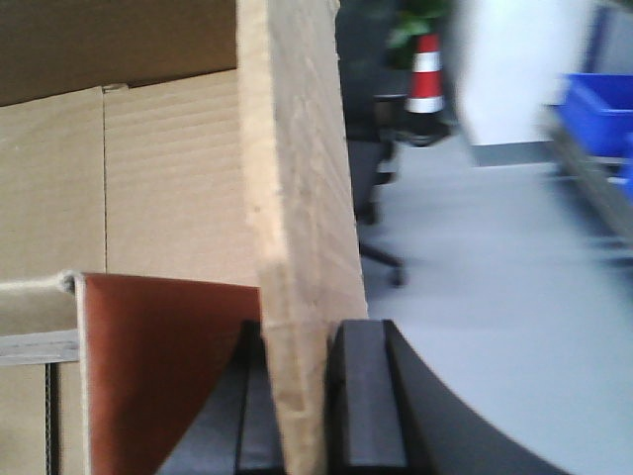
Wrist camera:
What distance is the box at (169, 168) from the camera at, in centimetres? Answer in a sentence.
Looking through the camera, the box at (169, 168) is about 31.4 centimetres away.
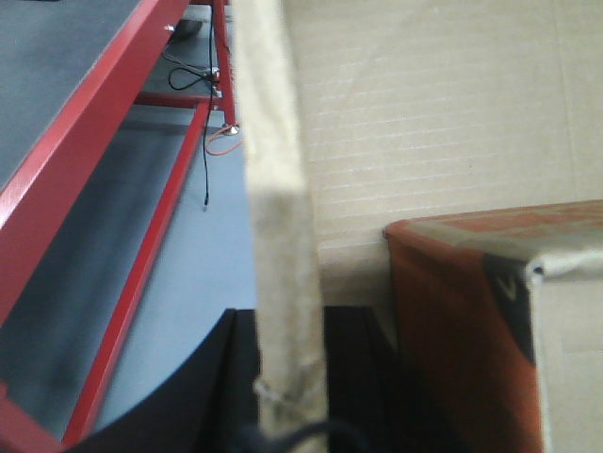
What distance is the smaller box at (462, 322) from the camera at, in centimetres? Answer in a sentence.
Looking through the camera, the smaller box at (462, 322) is about 14.3 centimetres away.
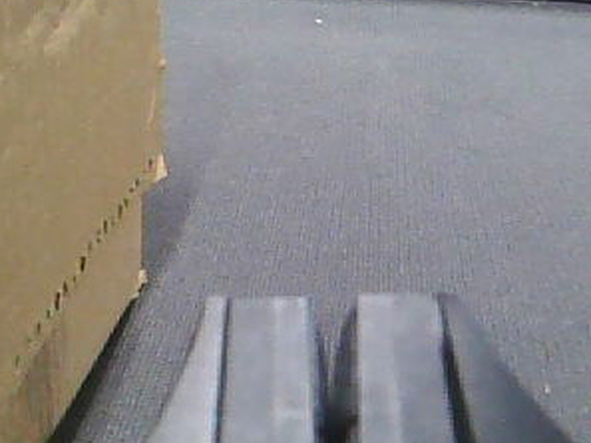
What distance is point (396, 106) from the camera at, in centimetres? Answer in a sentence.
Looking through the camera, point (396, 106) is about 65.4 centimetres away.
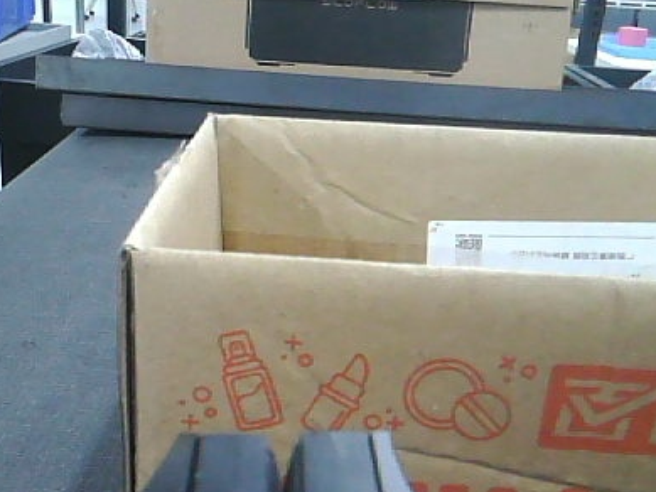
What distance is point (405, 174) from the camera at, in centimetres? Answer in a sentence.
Looking through the camera, point (405, 174) is about 34.2 centimetres away.
